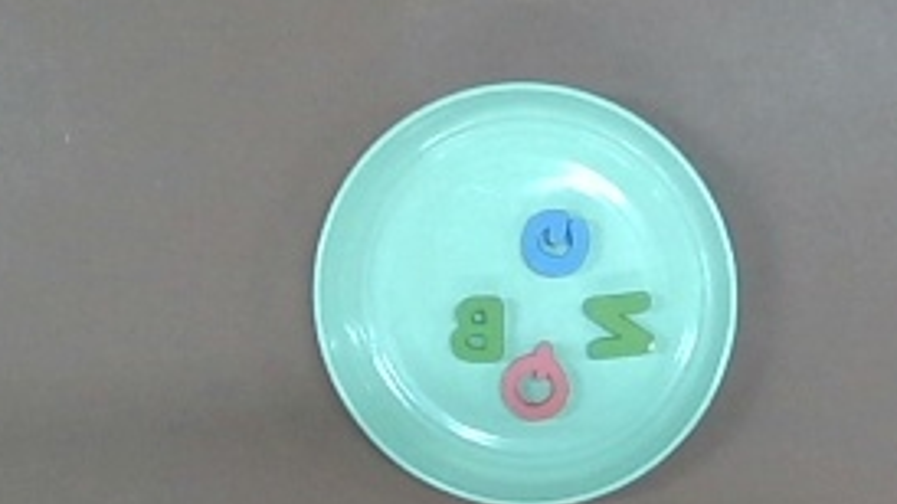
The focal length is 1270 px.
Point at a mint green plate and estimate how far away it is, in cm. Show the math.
Pixel: (525, 256)
Endpoints: (315, 296), (734, 296)
Size in the image = 734 − 315 = 419 px
Actual size ≈ 19.7 cm
Distance = focal length × actual size ÷ size in the image = 1270 × 19.7 ÷ 419 = 59.7 cm
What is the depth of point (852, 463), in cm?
62.9
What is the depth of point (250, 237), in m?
0.617
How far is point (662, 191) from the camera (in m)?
0.598
